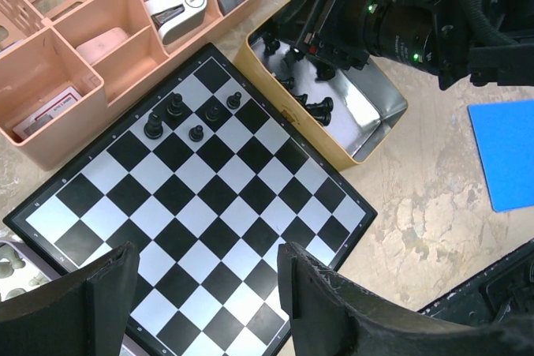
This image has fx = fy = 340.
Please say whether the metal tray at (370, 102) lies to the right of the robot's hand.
yes
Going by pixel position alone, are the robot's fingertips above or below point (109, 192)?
below
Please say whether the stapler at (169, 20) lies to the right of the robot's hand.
no
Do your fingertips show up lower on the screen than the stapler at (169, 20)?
yes
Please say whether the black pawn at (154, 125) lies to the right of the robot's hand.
no
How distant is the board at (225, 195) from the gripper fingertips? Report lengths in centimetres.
~21.1 centimetres
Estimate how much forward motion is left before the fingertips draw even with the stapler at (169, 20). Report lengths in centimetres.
~27.2 centimetres
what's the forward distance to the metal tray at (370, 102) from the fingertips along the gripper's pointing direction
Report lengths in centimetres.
~30.5 centimetres
